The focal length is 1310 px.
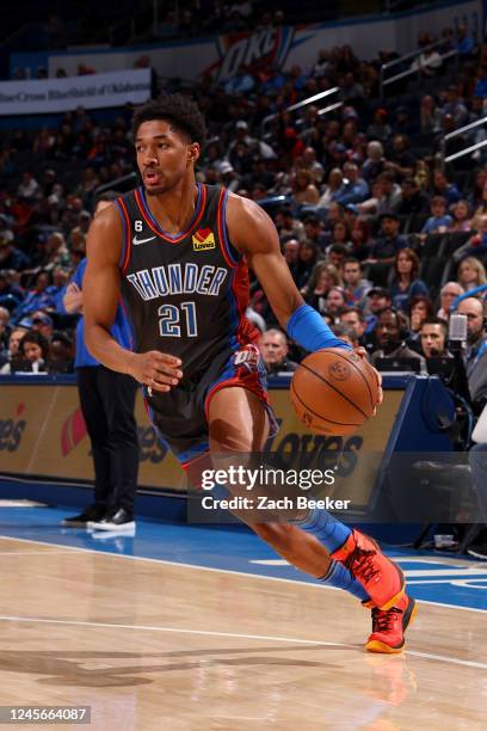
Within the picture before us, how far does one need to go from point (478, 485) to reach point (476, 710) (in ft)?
12.4

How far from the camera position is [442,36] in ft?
72.5

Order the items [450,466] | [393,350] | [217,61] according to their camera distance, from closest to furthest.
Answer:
[450,466] → [393,350] → [217,61]

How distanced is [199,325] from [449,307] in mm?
6169

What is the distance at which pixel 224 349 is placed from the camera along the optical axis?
5191 mm

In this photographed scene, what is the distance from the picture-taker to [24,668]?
481 centimetres

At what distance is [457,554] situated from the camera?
8461mm

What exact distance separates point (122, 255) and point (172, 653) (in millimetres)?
1592

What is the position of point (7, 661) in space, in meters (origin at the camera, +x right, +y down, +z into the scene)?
(-0.89, 1.11, 4.95)

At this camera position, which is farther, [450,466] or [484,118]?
[484,118]

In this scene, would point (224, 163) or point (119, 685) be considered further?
point (224, 163)

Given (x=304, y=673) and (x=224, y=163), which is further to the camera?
(x=224, y=163)

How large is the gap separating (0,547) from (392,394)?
2.84 metres

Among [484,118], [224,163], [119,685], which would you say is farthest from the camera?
[224,163]

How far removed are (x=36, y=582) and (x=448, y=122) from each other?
39.7 feet

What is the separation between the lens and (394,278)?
45.5ft

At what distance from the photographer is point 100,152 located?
25062 millimetres

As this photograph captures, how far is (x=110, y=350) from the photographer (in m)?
5.10

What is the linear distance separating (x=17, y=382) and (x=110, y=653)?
7.41 meters

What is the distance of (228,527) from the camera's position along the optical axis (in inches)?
396

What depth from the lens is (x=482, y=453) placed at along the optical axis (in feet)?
25.8

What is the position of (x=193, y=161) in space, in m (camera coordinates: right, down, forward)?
(-0.20, -0.84, 5.42)

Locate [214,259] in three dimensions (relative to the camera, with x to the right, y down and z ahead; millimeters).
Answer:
(-116, -417, 5184)
